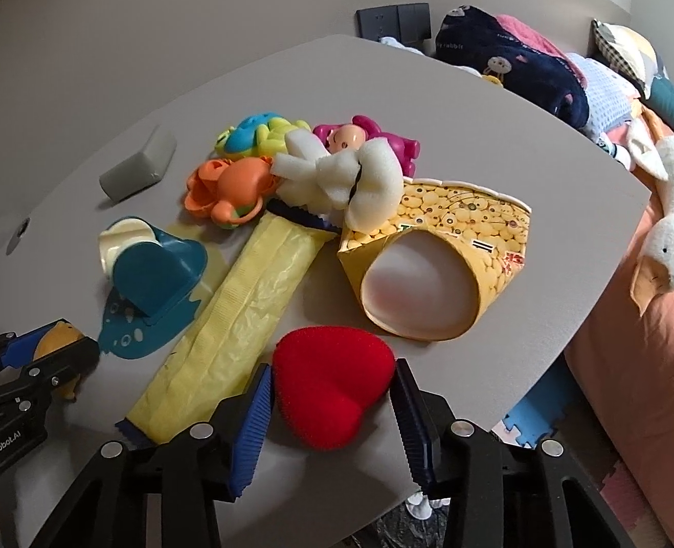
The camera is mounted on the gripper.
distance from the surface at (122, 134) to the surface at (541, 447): 19.8 inches.
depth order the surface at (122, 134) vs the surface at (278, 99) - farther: The surface at (122, 134).
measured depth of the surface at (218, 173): 7.2 inches.
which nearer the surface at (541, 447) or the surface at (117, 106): The surface at (541, 447).
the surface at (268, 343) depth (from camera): 5.7 inches.
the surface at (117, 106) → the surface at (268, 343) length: 16.0 inches.
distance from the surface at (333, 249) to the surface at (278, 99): 8.3 inches.
